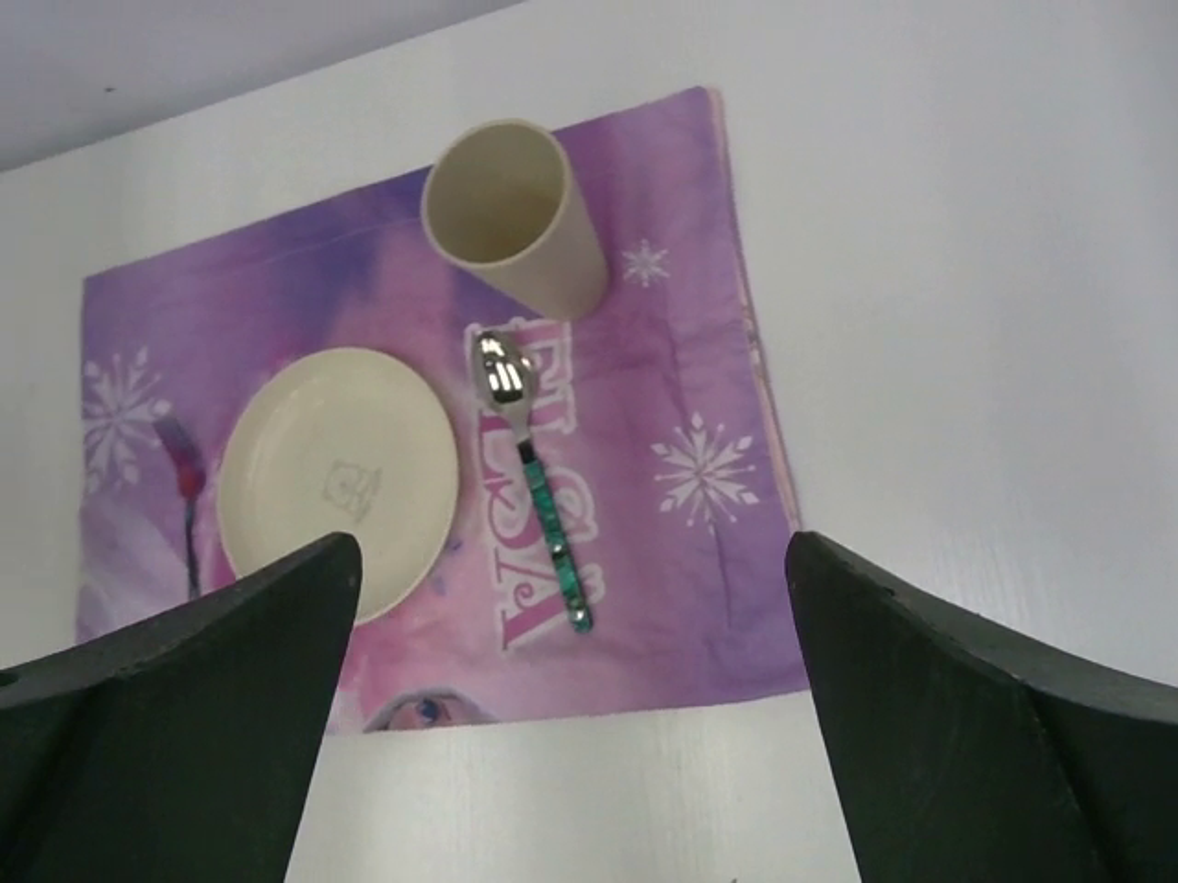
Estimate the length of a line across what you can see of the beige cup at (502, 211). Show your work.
True size ≈ 11.5 cm
Opposite edges: (474, 130), (539, 314)
Size in pixels = √((539 − 474)² + (314 − 130)²) = 195 px
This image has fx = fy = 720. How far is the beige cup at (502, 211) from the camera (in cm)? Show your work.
Distance from the camera = focal length × true size / size in pixels = 720 × 11.5 / 195 = 42.5 cm
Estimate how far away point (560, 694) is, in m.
0.45
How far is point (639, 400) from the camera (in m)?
0.47
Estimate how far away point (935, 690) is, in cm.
8.9
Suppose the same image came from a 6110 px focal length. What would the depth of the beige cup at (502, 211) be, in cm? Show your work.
Distance from the camera = focal length × true size / size in pixels = 6110 × 11.5 / 195 = 360.3 cm
